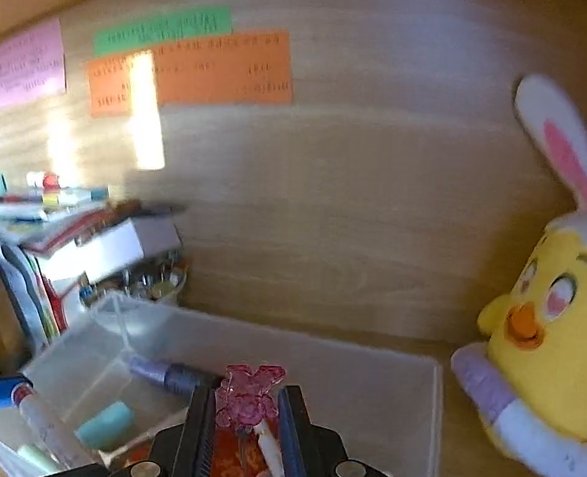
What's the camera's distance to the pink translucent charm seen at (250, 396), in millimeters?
About 121 millimeters.
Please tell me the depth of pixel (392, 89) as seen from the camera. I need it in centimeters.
About 28.2 centimeters from the camera.
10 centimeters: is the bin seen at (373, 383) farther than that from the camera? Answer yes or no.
Yes.
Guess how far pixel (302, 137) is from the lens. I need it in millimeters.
It's 316 millimeters away.
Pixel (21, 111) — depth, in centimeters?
It's 35.8 centimeters away.
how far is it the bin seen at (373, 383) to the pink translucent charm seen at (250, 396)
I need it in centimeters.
Somewhere around 14.9 centimeters.
